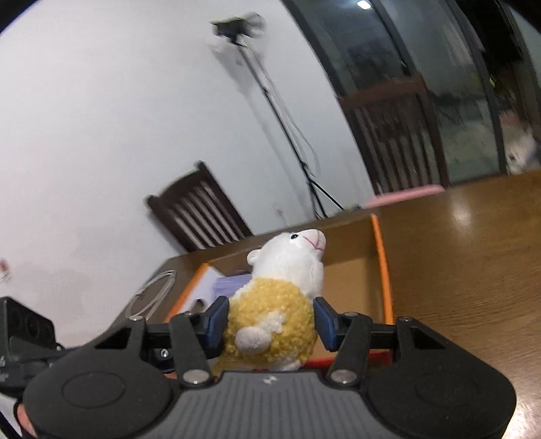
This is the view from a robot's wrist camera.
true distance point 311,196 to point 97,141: 57.5 in
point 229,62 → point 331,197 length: 51.1 in
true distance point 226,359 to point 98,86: 43.5 in
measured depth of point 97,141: 27.1 in
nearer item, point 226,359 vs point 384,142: point 226,359
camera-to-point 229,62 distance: 57.1 in
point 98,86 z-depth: 26.5 in
